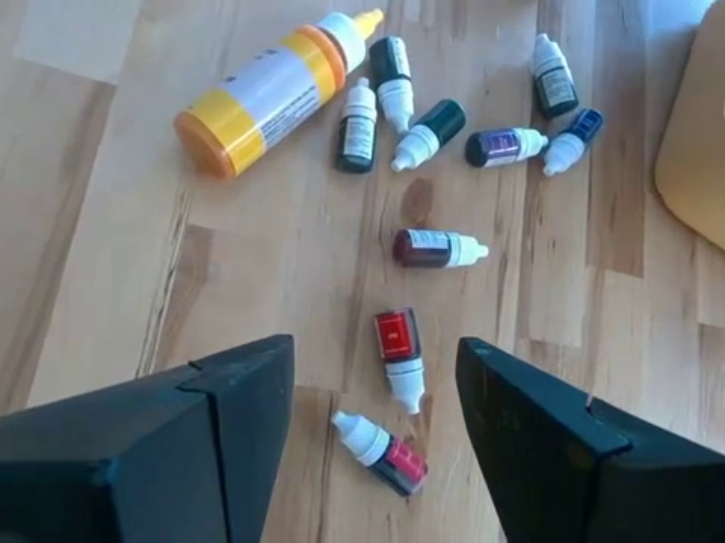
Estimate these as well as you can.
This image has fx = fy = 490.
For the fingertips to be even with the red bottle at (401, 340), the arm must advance 10 centimeters.
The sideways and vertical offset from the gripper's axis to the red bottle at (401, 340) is 2 centimeters right and 5 centimeters down.
